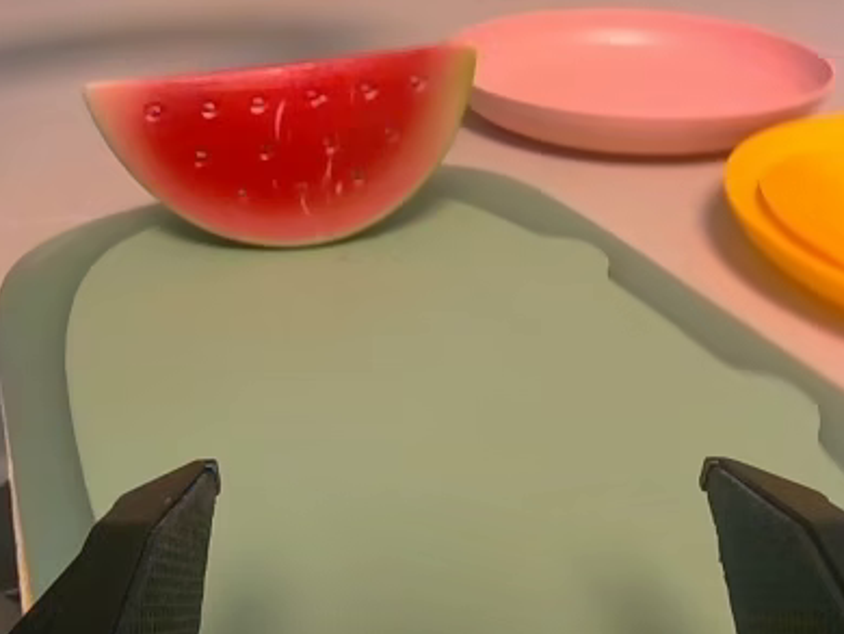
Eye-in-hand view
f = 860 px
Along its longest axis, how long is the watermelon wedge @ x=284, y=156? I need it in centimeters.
It's 11.5 centimeters long.
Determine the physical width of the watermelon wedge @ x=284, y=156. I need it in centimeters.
Approximately 6.1 centimeters.
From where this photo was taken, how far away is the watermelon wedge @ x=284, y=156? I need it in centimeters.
Depth: 29.0 centimeters.
